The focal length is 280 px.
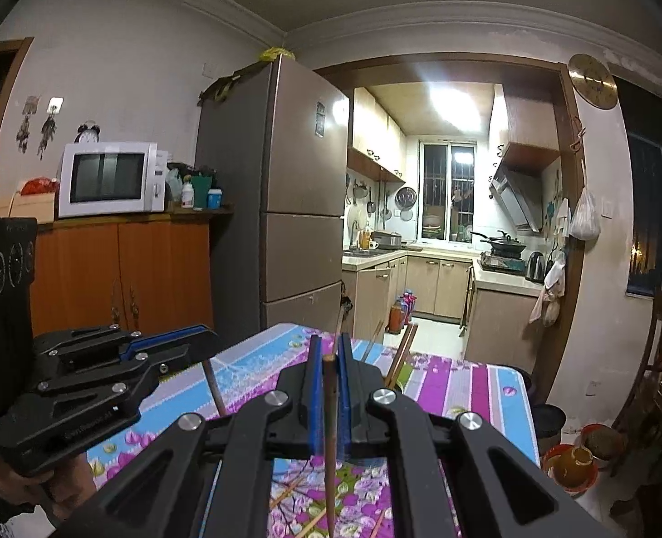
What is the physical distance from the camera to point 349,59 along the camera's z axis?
1412 mm

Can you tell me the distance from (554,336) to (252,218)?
1.664 metres

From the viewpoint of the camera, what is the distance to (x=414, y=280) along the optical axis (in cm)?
316.0

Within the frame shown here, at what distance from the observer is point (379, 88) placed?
2.111 m

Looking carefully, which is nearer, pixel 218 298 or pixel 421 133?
pixel 218 298

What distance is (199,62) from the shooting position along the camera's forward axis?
1122mm

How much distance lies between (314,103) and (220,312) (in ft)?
3.498

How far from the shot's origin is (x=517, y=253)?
73.87 inches

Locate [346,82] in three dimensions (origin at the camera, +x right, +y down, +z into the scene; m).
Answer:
(0.107, -1.288, 1.614)

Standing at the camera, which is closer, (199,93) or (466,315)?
(199,93)

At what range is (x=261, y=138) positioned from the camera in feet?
3.248

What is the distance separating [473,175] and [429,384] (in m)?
3.395

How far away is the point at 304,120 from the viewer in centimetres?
107.6

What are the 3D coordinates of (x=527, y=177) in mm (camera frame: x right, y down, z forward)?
(1576, -747, 1747)

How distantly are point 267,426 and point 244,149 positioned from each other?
3.862 feet

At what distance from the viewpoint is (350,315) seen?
6.440 feet

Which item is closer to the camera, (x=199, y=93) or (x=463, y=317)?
(x=199, y=93)

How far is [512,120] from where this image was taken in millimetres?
1258

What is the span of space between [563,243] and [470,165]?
248.1 centimetres

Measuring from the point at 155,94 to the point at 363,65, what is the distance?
1.207 meters

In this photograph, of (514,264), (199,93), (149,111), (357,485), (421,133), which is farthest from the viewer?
(421,133)

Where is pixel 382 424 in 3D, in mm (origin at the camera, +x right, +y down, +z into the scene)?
(15, 45, 71)

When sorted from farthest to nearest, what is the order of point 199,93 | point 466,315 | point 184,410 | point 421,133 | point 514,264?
point 421,133
point 466,315
point 514,264
point 199,93
point 184,410
